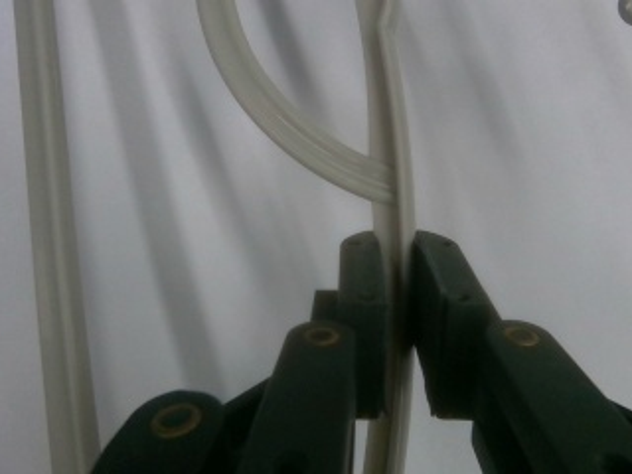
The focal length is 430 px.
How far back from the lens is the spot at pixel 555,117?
Its depth is about 18.1 centimetres.
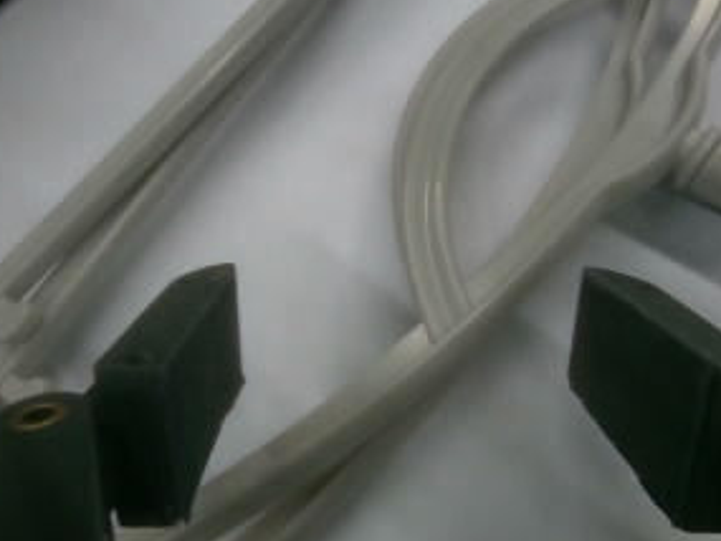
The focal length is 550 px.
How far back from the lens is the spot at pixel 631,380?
Its depth is about 7.8 centimetres.
